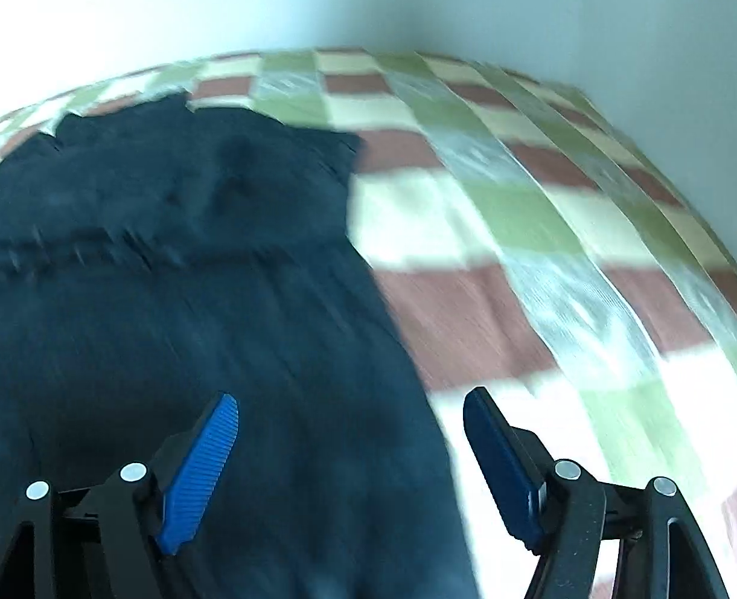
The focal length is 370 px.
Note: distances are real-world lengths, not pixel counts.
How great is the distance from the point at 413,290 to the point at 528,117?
39.9 centimetres

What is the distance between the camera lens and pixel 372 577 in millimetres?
115

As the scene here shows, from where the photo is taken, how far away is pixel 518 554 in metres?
0.126

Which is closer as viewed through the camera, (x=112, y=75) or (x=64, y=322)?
(x=64, y=322)

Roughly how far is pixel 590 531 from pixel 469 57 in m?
0.808

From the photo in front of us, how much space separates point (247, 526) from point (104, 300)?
0.145 metres

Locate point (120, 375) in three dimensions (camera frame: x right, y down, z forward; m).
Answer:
(-0.122, 0.038, 0.151)

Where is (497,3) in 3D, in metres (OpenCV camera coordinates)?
(0.267, -0.595, 0.537)

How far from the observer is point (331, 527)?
0.127 meters

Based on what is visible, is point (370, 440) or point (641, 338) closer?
point (370, 440)

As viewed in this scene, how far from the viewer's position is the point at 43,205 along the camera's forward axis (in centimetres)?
22.2

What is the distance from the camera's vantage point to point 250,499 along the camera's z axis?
131 millimetres

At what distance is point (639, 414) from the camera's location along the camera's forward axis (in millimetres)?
171

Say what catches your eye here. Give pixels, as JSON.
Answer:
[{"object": "jacket", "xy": [154, 308]}]

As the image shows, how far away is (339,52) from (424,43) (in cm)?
18.3

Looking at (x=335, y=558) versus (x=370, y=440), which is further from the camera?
(x=370, y=440)

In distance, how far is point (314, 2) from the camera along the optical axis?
0.516 m

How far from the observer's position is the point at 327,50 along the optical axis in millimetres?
559
